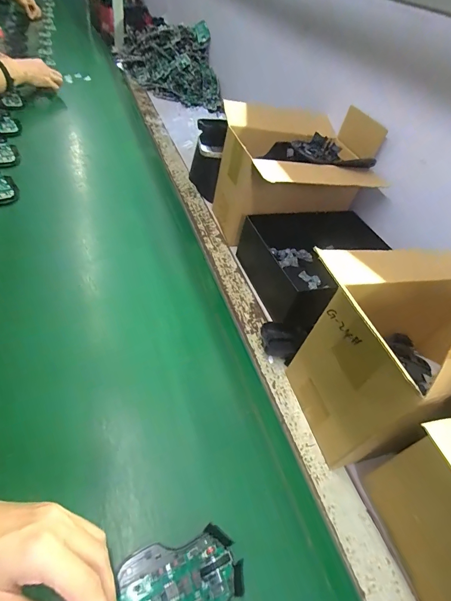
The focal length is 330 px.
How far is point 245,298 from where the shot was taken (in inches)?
21.04

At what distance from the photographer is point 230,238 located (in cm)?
63.0

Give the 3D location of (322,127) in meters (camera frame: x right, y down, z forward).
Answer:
(0.190, -0.340, 0.644)

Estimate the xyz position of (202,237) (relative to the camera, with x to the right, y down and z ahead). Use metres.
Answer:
(-0.043, -0.122, 0.633)

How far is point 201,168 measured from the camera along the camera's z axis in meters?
0.75

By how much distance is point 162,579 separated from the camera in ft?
0.91

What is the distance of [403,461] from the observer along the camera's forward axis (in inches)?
12.23

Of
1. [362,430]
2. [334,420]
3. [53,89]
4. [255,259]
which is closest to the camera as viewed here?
[362,430]

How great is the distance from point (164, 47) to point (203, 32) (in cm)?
16.7

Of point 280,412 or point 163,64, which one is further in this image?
point 163,64

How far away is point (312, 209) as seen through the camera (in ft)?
1.96

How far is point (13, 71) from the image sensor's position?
0.96 meters

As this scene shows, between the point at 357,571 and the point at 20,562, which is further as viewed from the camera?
the point at 357,571

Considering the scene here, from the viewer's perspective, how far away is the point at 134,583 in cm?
27.5

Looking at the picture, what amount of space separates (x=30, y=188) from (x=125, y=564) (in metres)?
0.70

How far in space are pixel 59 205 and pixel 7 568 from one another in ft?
2.02

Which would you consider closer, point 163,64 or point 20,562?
point 20,562

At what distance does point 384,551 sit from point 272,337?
0.26 metres

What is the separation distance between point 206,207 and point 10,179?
0.42 m

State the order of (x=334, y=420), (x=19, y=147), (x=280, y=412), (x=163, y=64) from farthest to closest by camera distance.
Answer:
(x=163, y=64), (x=19, y=147), (x=280, y=412), (x=334, y=420)

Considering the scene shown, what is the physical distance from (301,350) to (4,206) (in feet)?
2.00

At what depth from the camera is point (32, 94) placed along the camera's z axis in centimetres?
103.7

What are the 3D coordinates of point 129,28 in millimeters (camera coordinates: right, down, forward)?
(-457, -1296, 1566)
